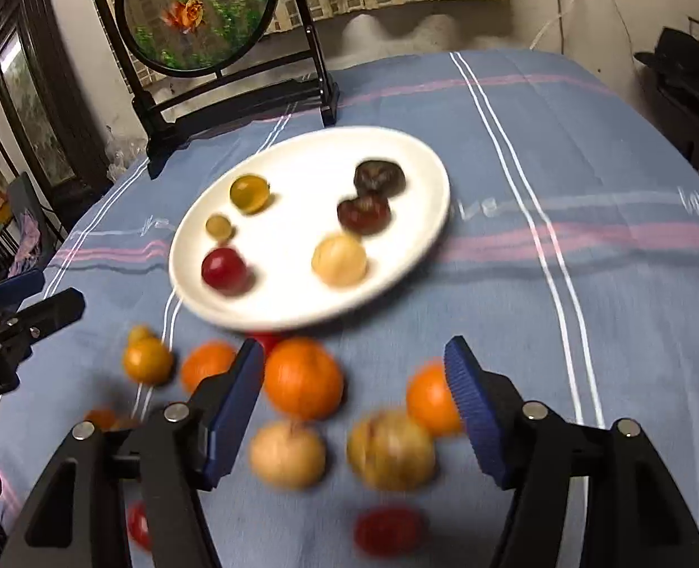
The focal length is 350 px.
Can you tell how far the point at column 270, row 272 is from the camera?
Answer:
Estimated at 28 cm.
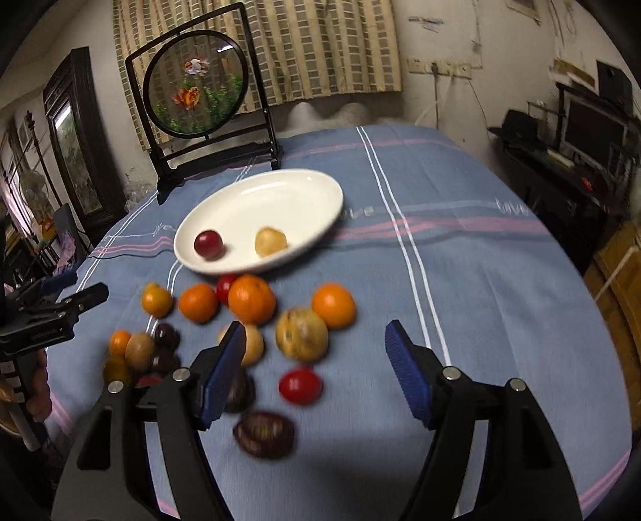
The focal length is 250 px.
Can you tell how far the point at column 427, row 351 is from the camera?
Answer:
Estimated at 9 cm.
